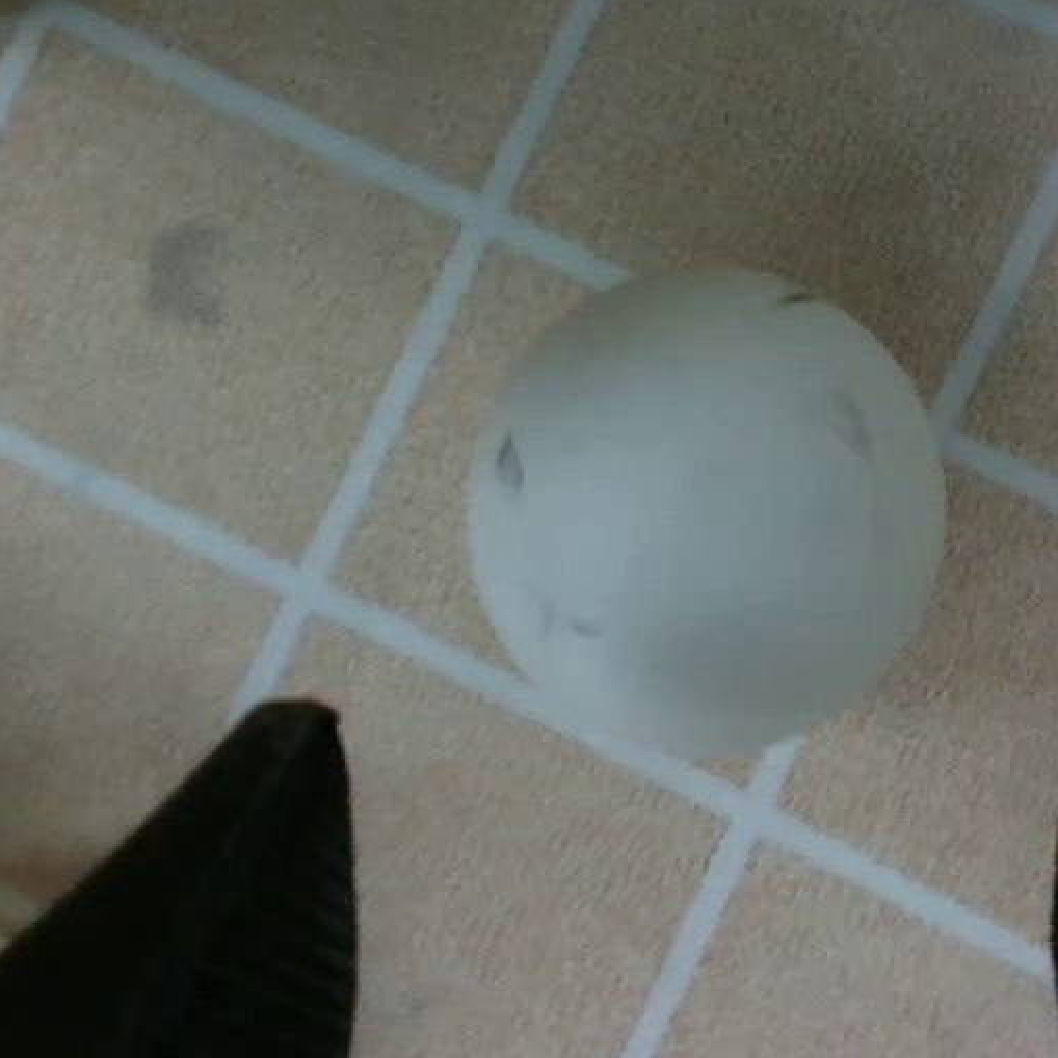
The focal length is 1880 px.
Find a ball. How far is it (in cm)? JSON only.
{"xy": [709, 479], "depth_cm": 14.1}
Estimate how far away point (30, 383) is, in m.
0.184
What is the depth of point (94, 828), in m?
0.183
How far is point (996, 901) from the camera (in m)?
0.178
